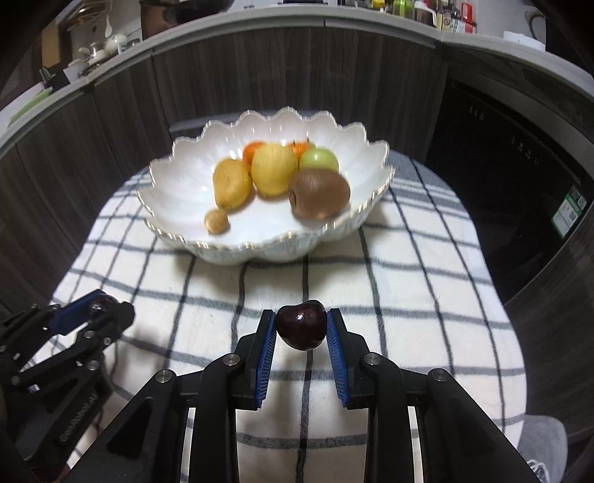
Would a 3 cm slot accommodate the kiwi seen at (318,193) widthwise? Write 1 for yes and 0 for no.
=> 0
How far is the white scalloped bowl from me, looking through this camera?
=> 23.4 cm.
